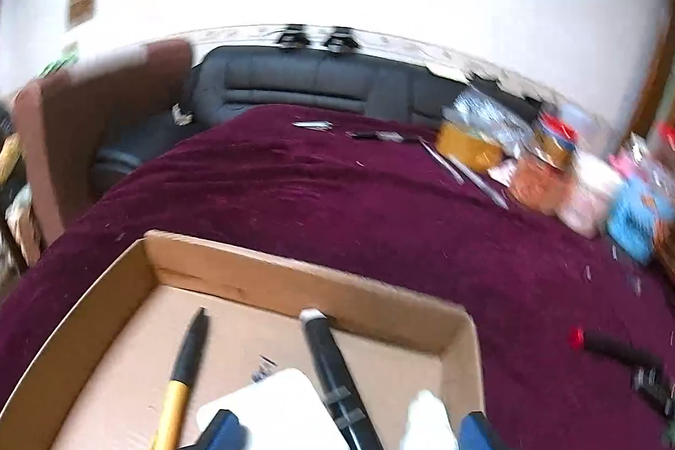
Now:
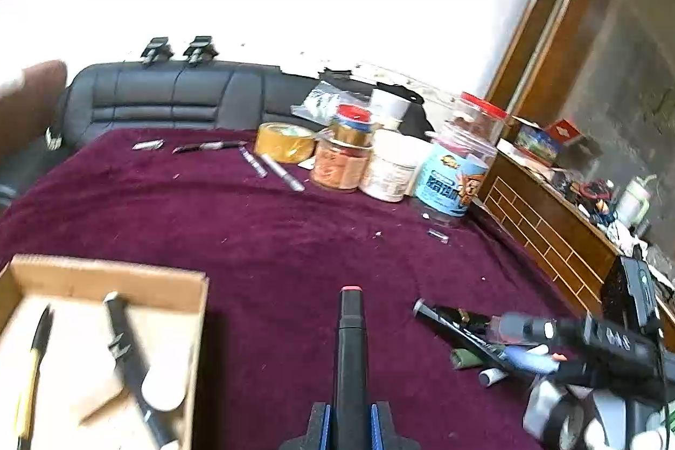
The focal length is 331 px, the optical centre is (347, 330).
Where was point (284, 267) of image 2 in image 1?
[519, 305]
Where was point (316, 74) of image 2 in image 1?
[465, 80]
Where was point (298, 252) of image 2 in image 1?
[527, 287]
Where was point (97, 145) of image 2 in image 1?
[251, 116]
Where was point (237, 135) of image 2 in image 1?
[412, 129]
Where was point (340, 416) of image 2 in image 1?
moved
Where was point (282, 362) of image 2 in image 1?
[537, 438]
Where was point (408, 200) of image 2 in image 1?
[601, 237]
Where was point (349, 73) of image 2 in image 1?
[497, 83]
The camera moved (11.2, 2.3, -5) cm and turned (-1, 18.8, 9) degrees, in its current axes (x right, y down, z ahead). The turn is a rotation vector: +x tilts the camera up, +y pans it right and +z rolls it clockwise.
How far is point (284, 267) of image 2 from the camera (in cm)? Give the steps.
Match in image 1: (519, 305)
Lens distortion: too large to triangulate
Depth by eye ≈ 32.5 cm
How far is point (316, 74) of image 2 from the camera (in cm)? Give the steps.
Match in image 1: (465, 80)
Lens distortion: too large to triangulate
Depth by eye ≈ 116.5 cm
